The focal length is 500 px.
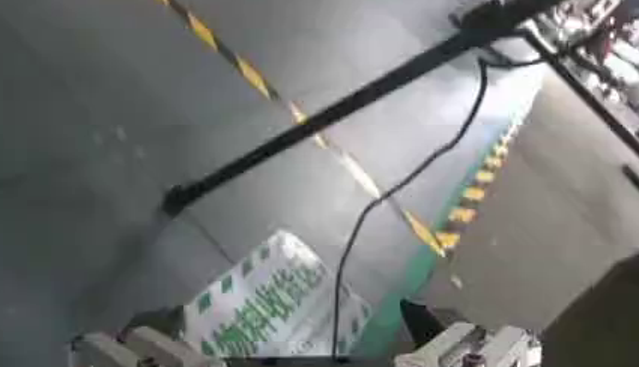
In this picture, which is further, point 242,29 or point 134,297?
point 242,29

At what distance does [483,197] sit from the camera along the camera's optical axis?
1441mm

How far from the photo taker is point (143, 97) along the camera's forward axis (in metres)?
0.892

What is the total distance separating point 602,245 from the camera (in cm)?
170.4

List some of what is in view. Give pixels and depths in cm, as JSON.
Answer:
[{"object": "green-and-white floor sticker", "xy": [262, 300], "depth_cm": 69.3}]

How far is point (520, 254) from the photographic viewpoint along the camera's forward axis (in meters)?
1.287

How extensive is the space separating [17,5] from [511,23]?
33.99 inches

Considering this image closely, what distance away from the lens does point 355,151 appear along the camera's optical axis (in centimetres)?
122.5

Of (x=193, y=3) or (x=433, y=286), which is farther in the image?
(x=193, y=3)

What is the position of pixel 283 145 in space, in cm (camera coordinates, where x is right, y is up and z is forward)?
(-4.4, 4.5, 58.5)

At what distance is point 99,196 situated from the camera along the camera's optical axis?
66.3 cm

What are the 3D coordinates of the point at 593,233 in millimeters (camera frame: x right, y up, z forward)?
(908, -169, 1740)

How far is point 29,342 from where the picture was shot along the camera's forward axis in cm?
47.1

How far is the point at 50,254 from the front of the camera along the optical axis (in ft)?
1.821

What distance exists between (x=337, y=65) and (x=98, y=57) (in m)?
0.874

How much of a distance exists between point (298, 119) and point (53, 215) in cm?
68.2

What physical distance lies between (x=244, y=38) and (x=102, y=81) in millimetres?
573

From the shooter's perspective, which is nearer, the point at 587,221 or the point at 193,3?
the point at 193,3
